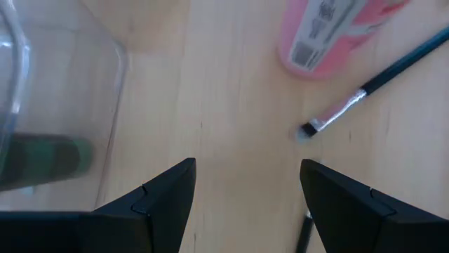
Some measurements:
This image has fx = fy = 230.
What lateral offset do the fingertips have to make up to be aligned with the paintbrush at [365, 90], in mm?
Should be 83 millimeters to the right.
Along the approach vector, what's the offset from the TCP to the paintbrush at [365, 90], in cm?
Roughly 5.6 centimeters ahead of the tips.
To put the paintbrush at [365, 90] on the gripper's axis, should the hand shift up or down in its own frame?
Shift up.
